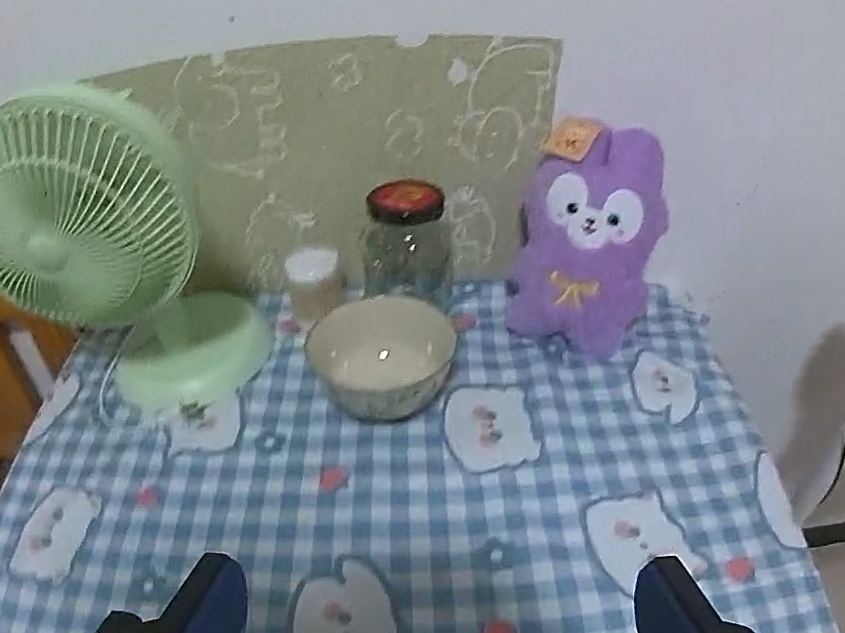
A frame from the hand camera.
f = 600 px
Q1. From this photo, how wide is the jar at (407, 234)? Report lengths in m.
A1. I'd estimate 0.081 m.

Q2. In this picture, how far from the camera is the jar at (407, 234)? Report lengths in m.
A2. Estimated at 0.520 m.

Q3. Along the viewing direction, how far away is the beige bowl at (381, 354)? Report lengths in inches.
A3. 20.9 in or so.

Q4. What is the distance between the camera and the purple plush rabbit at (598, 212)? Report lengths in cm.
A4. I'd estimate 51.3 cm.

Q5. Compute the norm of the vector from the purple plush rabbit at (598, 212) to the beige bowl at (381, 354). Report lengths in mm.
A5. ~235 mm

